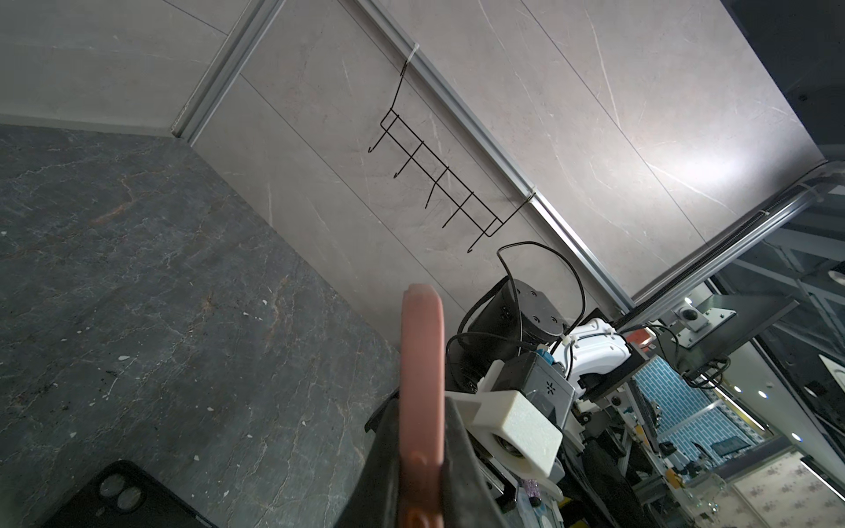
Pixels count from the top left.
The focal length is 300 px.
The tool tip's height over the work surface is 33 cm.
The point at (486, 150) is 46 cm above the work surface.
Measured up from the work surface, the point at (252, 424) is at 0 cm.
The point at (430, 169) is 34 cm above the work surface.
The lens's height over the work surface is 39 cm.
